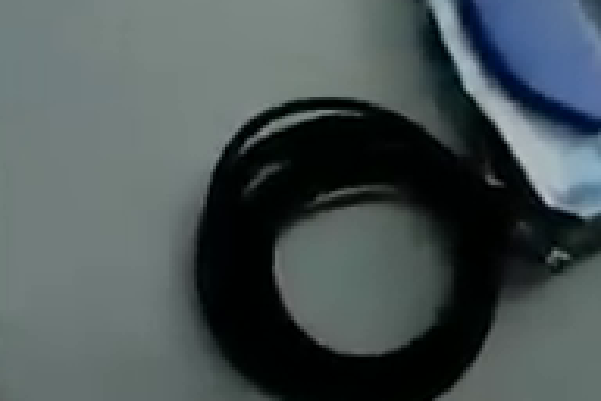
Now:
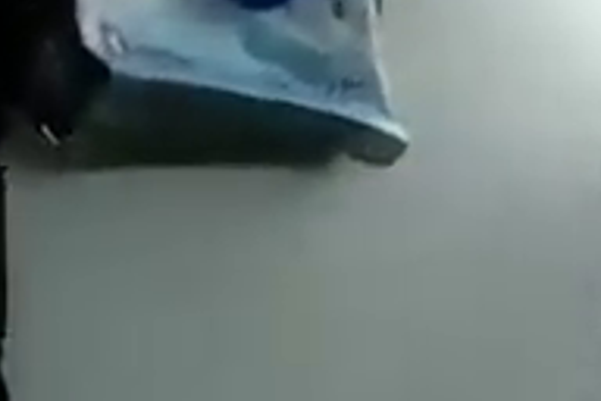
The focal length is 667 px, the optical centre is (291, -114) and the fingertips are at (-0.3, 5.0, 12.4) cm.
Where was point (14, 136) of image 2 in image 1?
[510, 277]
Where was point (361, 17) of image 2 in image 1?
out of view
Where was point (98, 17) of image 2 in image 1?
[543, 183]
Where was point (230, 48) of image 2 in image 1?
out of view
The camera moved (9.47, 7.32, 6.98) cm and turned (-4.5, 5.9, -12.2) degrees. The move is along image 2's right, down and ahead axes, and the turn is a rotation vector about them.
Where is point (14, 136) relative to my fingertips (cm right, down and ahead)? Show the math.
In image 1: (510, 277)
Lens distortion: too large to triangulate
Depth by eye ~ 14.9 cm
Right of the camera ~ -7.0 cm
Down from the camera ~ 6.3 cm
Offset = (right, down, depth) - fingertips = (-7.0, 6.3, 14.9) - (-0.3, 5.0, 12.4) = (-6.7, 1.3, 2.5) cm
Is that point where the fingertips would close? no
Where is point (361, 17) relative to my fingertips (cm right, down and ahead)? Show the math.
In image 1: out of view, so can't triangulate
Depth by eye ~ 22.7 cm
Right of the camera = (x - centre x) * depth / focal length = (361 - 291) * 22.7 / 667 = 2.4 cm
Down from the camera = (y - centre y) * depth / focal length = (17 - (-114)) * 22.7 / 667 = 4.5 cm
Offset = (right, down, depth) - fingertips = (2.4, 4.5, 22.7) - (-0.3, 5.0, 12.4) = (2.7, -0.5, 10.3) cm
Is that point where the fingertips would close? no
